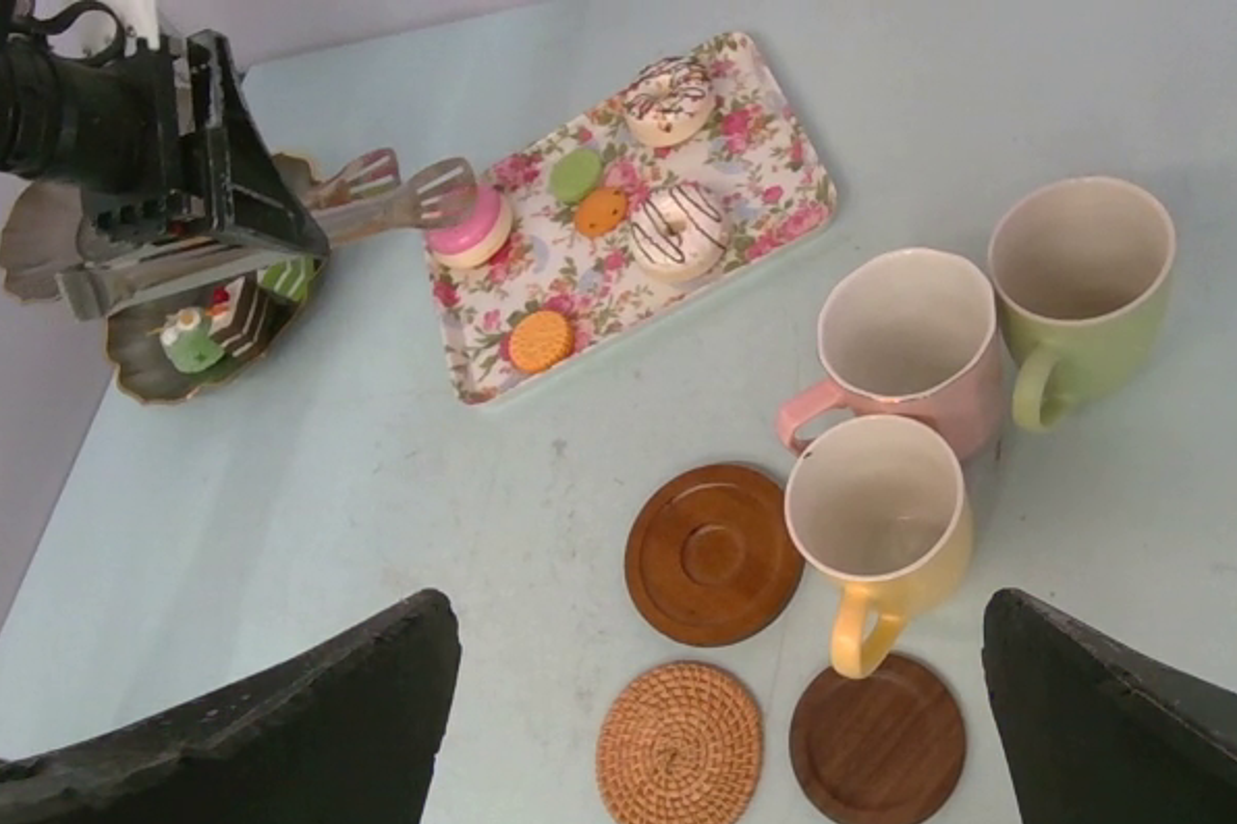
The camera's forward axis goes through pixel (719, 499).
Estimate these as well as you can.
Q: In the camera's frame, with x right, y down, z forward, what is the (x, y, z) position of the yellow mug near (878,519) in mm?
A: [82, 10, 465]
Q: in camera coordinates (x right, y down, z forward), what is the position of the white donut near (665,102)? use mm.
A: [-39, -285, 639]
